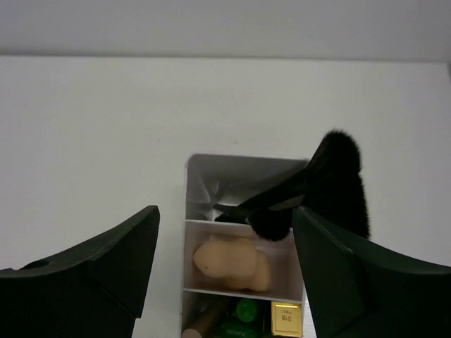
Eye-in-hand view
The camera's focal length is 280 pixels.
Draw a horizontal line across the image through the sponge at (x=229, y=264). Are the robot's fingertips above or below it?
Above
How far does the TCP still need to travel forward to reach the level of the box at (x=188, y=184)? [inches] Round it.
2 in
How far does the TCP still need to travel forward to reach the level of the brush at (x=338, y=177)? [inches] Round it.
1 in
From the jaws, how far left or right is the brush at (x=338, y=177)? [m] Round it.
Right by 0.07 m
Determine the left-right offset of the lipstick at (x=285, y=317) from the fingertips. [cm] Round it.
Right by 4 cm
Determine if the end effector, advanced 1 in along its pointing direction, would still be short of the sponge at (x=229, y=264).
Nope
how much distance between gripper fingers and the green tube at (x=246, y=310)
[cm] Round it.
12 cm
